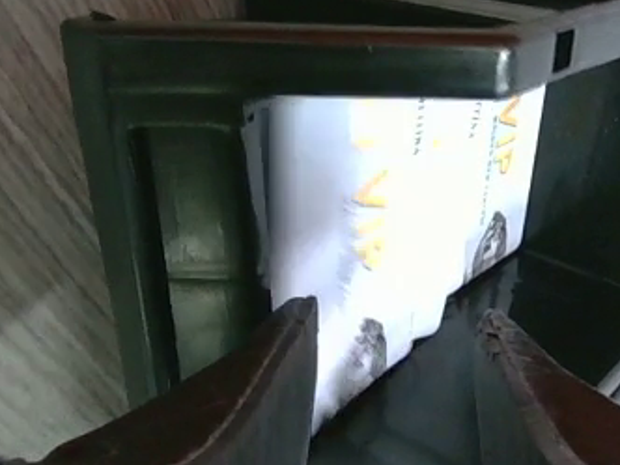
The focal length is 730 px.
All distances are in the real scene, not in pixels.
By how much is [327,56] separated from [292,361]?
4.8cm

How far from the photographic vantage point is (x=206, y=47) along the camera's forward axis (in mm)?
110

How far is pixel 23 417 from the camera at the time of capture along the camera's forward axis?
6.30 inches

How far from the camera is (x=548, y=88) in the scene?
0.241 m

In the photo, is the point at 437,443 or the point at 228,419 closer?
the point at 228,419

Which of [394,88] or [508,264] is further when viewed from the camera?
[508,264]

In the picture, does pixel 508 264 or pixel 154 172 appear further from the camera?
pixel 508 264

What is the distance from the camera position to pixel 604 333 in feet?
0.737

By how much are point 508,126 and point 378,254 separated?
75 mm

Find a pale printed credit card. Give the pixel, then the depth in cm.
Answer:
(376, 202), 17.9 cm

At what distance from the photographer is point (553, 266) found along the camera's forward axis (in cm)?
26.0

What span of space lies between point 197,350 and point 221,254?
2.2 centimetres

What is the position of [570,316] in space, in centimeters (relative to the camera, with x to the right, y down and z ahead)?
(8.6, 2.8, 23.3)

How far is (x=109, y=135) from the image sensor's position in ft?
0.393

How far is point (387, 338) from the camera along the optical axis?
8.02 inches

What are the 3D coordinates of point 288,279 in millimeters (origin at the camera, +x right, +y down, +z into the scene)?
(-4, 10, 160)

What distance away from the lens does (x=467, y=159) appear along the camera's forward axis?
21.4 centimetres
